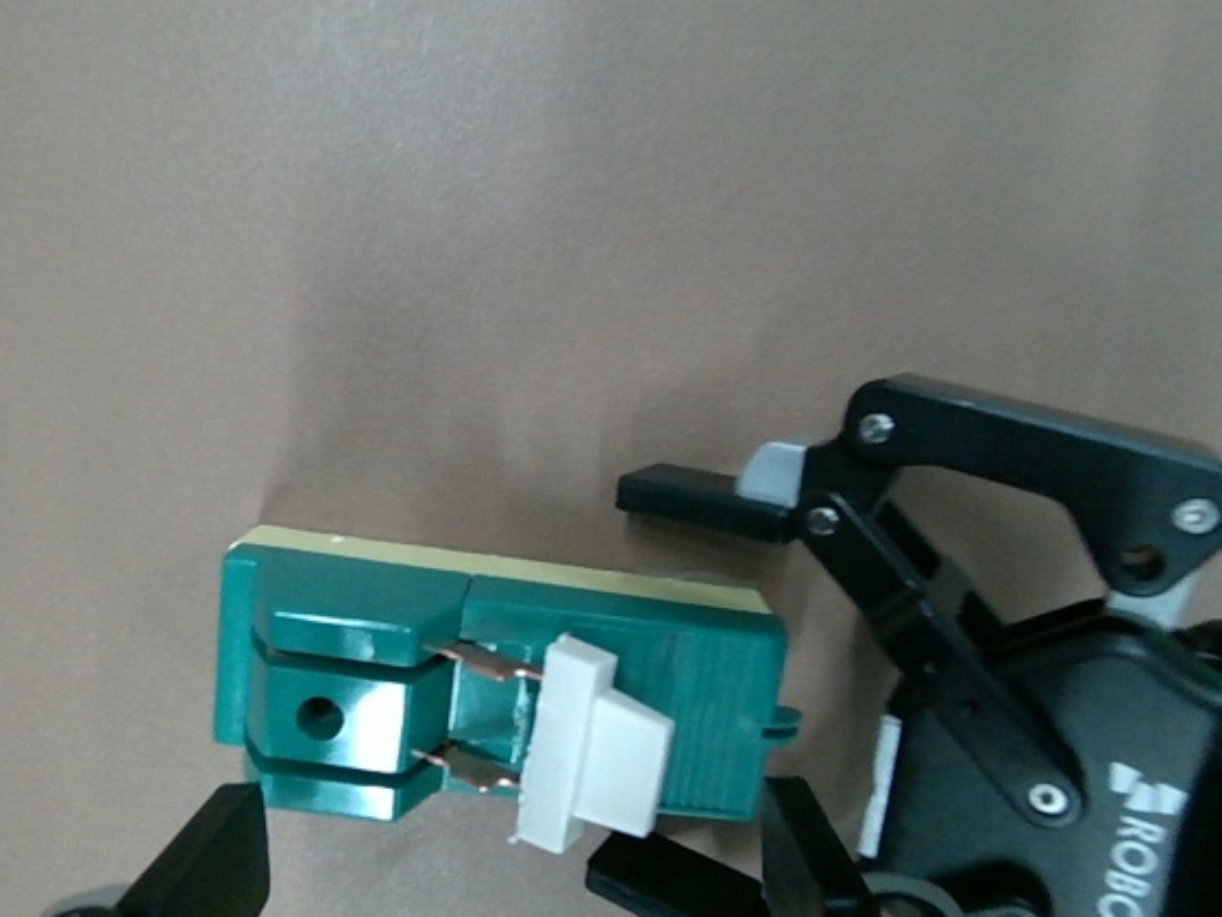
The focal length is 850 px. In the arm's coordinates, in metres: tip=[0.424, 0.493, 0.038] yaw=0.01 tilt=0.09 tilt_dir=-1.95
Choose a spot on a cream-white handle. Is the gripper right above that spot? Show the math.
Cream-white handle: pixel (591, 759)
Spot straight below the gripper: (515, 793)
Error right in the picture ≈ 0.014 m
Error up in the picture ≈ 0.013 m
Picture right, in the arm's axes = (cos(yaw), sin(yaw)) = (cos(0.01), sin(0.01)) = (1.000, 0.010)
Picture up, in the arm's axes = (-sin(yaw), cos(yaw)) = (-0.010, 1.000)
Move = error right · picture right + error up · picture up = 0.014 · (1.000, 0.010) + 0.013 · (-0.010, 1.000) = (0.014, 0.013) m
Goal = tip + move = (0.424, 0.493) + (0.014, 0.013) = (0.438, 0.506) m
Distance to move = √(0.014² + 0.013²) = 0.019 m
Lined up (within 0.02 m)? 0.019 < 0.02, so yes
